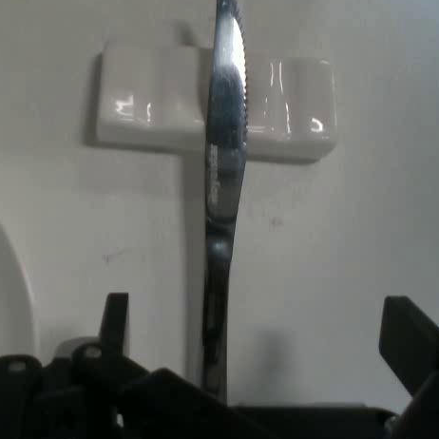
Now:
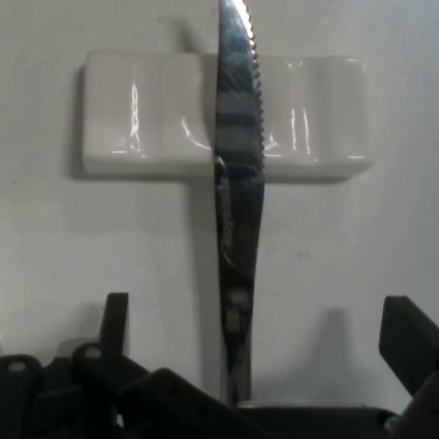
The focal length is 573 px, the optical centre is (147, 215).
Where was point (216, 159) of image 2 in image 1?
[207, 130]
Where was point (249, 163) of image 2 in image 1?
[235, 134]
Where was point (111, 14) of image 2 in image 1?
[125, 14]
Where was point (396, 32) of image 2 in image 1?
[362, 45]
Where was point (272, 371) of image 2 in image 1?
[247, 318]
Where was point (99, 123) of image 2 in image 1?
[112, 97]
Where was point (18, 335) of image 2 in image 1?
[32, 274]
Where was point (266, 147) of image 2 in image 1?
[249, 125]
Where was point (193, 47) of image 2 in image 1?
[192, 42]
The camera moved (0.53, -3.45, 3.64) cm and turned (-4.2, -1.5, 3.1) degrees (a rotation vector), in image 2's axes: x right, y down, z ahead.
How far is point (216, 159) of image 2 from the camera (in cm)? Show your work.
In image 1: (207, 130)
Lens distortion: small
Corrected for the turn = (207, 130) rotated by (4.2, 1.5, -3.1) degrees = (217, 83)
Disparity in y = 83 − 159 = -76 px
Pixels from centre = 83 − 215 = -132 px
Depth = (focal length × move down − pixels from centre × move ahead) ÷ disparity = (573 × (-3.45) − (-132) × 3.64) ÷ (-76) = (-1976.85 − (-480.48)) ÷ (-76) = -1496.37 ÷ (-76) = 19.7 cm
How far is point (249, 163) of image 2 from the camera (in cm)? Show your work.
In image 1: (235, 134)
Lens distortion: small
Corrected for the turn = (235, 134) rotated by (4.2, 1.5, -3.1) degrees = (246, 85)
Disparity in y = 85 − 163 = -78 px
Pixels from centre = 85 − 215 = -130 px
Depth = (focal length × move down − pixels from centre × move ahead) ÷ disparity = (573 × (-3.45) − (-130) × 3.64) ÷ (-78) = (-1976.85 − (-473.2)) ÷ (-78) = -1503.65 ÷ (-78) = 19.3 cm
